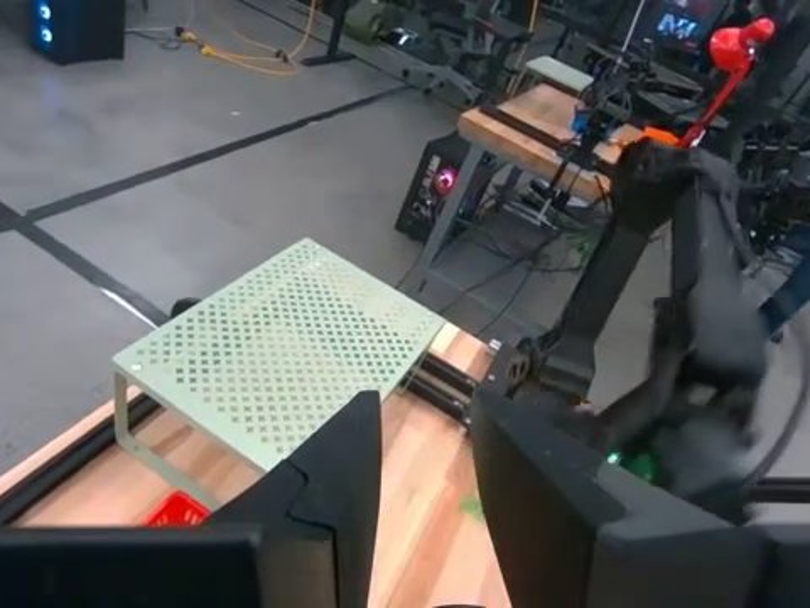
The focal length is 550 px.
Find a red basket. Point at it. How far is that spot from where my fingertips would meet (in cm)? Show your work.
Where the fingertips would meet: at (432, 404), depth ≈ 11.0 cm
Red basket: at (184, 507), depth ≈ 49.2 cm
Ahead = object depth - fingertip depth = 49.2 - 11.0 = 38.2 cm
Right of the fingertips ≈ -18.8 cm
Down from the fingertips ≈ 16.0 cm
Distance = sqrt(ahead^2 + right^2 + down^2) = sqrt(38.2^2 + (-18.8)^2 + 16.0^2) = 45.5 cm
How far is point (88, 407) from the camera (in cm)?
154.5
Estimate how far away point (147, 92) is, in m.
3.20
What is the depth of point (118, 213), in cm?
225.2
